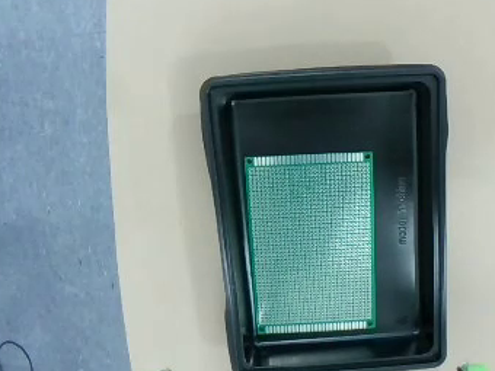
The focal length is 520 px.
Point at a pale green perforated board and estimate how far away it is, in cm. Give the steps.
Position in the image: (310, 202)
Endpoints: (308, 154), (316, 330)
Apparent span = sqrt((316 - 308)^2 + (330 - 154)^2) = 176 px
Real span ≈ 11.7 cm
Depth = focal length * real span / apparent span = 520 * 11.7 / 176 = 34.6 cm
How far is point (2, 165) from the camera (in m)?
1.16
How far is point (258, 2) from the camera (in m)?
0.30
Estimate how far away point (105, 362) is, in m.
1.29
